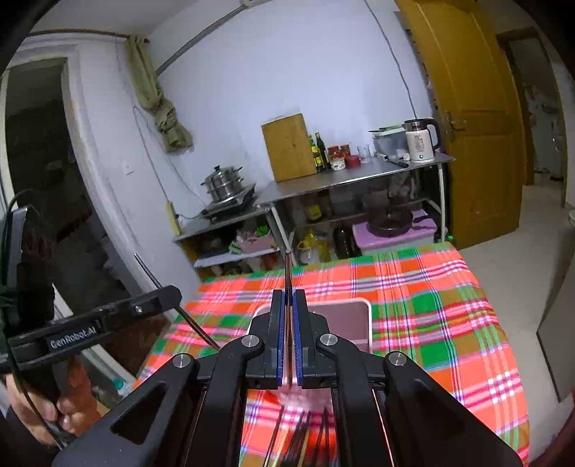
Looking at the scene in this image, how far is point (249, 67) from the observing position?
121.4 centimetres

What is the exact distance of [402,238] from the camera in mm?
1157

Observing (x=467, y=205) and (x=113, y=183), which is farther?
(x=467, y=205)

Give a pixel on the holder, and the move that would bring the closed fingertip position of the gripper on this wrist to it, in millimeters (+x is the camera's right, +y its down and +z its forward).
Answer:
(345, 320), offset (73, 62, 127)

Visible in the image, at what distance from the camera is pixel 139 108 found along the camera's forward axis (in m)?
1.120

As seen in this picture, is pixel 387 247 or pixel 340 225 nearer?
pixel 387 247

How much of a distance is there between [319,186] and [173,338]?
983mm

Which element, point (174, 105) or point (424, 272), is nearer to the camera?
point (424, 272)

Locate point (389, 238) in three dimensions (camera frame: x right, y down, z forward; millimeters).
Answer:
(606, -17, 1206)

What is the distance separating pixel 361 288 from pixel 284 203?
1055mm

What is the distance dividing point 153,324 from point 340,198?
189.7 cm

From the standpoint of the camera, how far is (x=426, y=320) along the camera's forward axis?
30.4 centimetres

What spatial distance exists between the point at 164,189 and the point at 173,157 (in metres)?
0.332

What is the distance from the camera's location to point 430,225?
114.3 centimetres

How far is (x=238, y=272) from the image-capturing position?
162.8cm

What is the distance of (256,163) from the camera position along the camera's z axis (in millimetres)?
1570

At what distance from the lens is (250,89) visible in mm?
1301

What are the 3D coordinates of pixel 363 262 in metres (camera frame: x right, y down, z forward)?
(0.190, 0.052, 0.519)
